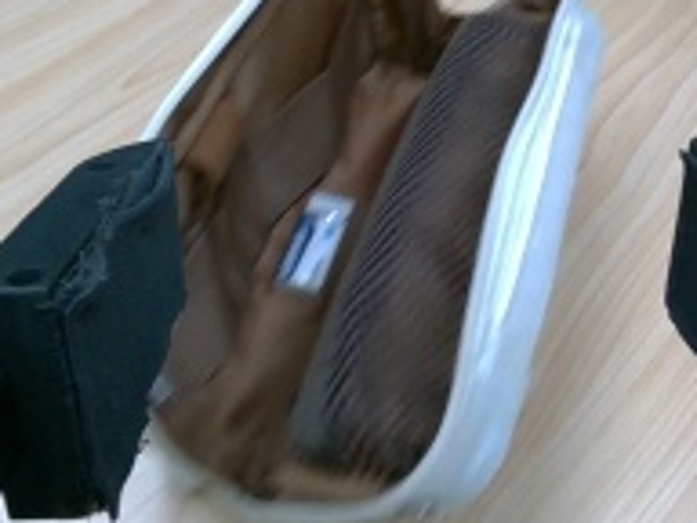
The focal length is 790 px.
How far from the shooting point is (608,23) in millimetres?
396

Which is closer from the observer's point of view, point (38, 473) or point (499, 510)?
point (38, 473)

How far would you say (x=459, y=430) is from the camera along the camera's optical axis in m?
0.184

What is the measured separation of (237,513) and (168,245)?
0.566 feet

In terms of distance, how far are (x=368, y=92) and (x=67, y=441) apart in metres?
0.291

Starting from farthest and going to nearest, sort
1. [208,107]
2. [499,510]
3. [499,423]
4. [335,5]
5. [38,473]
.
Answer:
[335,5] → [499,510] → [208,107] → [499,423] → [38,473]

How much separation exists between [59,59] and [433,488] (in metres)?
0.291

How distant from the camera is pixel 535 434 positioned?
0.267 m

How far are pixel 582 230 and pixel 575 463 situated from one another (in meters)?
0.100

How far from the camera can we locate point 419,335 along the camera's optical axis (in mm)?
221

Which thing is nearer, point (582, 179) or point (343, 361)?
point (343, 361)

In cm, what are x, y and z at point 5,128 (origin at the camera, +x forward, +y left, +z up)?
(35.1, 15.2, 5.9)

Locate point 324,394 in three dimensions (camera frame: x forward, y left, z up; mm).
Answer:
(210, 6, -34)

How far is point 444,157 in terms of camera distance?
261 millimetres

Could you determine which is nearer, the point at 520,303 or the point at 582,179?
the point at 520,303

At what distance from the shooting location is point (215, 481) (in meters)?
0.229

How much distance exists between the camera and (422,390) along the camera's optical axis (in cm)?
21.0

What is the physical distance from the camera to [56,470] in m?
0.079

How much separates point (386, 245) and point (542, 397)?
0.271ft

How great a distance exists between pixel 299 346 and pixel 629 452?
4.59 inches

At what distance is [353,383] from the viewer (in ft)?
0.689

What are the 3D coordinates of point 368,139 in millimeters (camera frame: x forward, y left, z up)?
(342, -9, 53)

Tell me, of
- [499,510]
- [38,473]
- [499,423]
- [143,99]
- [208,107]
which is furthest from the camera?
[143,99]
